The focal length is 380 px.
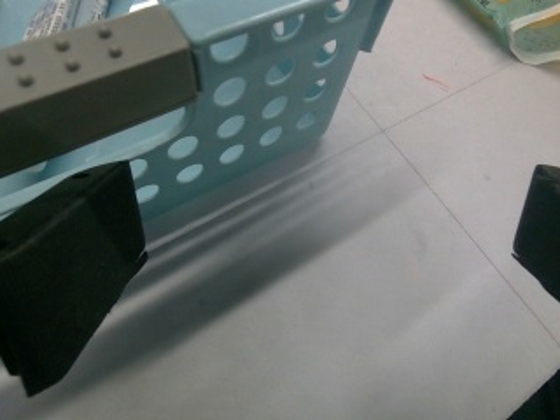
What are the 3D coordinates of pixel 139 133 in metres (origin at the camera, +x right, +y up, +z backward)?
(-0.054, 0.029, -0.149)

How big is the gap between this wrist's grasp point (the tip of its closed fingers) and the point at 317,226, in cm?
3.5

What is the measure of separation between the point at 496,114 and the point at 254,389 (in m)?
0.156

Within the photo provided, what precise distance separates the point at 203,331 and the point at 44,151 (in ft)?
0.255

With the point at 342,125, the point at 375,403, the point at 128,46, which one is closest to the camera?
the point at 128,46

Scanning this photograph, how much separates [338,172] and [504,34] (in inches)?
4.94

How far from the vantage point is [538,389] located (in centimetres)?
12.1

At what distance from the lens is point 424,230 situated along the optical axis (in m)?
0.143

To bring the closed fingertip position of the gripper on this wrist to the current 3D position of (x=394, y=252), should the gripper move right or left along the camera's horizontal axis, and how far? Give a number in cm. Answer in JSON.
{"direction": "right", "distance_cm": 3.1}

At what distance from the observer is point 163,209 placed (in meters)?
0.135

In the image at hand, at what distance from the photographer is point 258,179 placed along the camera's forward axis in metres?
0.147

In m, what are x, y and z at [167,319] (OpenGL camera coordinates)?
(-0.036, -0.035, -0.124)

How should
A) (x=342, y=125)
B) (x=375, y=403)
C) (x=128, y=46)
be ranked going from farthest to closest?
1. (x=342, y=125)
2. (x=375, y=403)
3. (x=128, y=46)

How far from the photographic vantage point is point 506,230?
0.145 metres

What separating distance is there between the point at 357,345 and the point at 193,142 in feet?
0.271

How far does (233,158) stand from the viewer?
0.130 metres

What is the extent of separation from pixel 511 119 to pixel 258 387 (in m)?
0.159

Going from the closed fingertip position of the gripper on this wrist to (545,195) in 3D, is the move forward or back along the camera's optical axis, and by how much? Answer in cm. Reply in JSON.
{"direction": "back", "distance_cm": 3.5}

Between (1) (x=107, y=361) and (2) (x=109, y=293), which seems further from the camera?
(1) (x=107, y=361)

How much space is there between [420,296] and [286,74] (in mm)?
88

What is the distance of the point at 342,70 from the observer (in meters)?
0.118

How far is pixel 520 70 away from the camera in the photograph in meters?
0.183

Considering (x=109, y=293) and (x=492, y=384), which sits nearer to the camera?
(x=109, y=293)

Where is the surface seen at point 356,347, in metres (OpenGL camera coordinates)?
(0.025, -0.045, -0.124)

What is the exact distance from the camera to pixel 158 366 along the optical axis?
0.387ft

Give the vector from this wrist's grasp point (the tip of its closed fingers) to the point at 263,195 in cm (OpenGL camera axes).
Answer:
(-1.7, 0.1, -3.8)

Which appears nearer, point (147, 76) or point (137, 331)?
point (147, 76)
